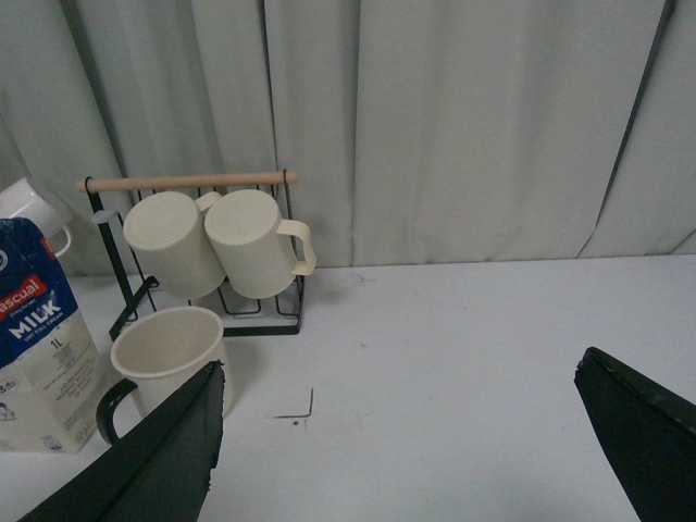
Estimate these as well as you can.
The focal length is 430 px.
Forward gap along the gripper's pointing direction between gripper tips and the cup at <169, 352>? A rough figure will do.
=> 0.25 m
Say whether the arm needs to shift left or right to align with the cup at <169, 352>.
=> Left
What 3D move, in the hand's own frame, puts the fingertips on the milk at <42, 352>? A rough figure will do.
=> Left 0.25 m, down 0.16 m, forward 0.19 m
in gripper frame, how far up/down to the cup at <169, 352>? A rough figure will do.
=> Down 0.22 m
